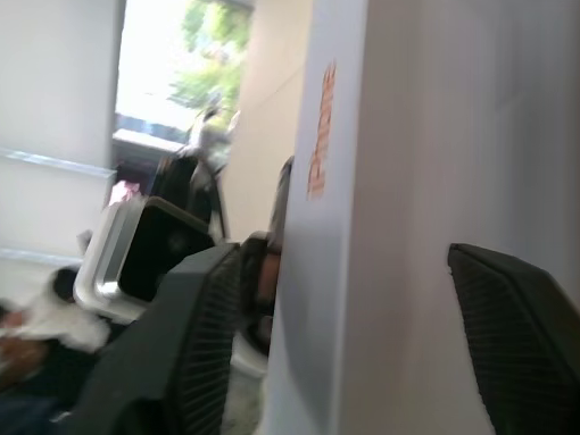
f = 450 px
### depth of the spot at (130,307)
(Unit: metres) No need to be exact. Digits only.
0.17

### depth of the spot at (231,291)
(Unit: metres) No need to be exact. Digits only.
0.09

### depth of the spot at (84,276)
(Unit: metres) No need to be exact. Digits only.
0.16

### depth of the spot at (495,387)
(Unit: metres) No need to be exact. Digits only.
0.07

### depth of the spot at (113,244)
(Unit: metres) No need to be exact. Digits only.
0.17

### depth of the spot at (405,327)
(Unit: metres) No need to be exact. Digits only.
0.09

